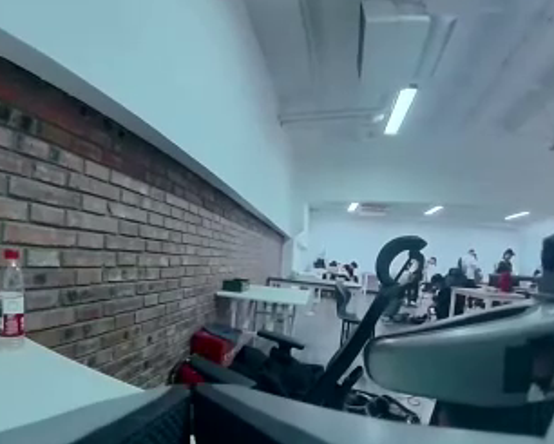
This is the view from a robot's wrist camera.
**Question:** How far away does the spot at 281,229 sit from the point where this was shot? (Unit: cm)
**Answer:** 366.2

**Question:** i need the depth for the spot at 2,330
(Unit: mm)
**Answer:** 347

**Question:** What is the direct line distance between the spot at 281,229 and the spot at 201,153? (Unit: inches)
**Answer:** 98.1

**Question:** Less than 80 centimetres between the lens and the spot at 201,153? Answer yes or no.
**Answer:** No

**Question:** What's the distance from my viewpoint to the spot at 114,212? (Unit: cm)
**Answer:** 84.0

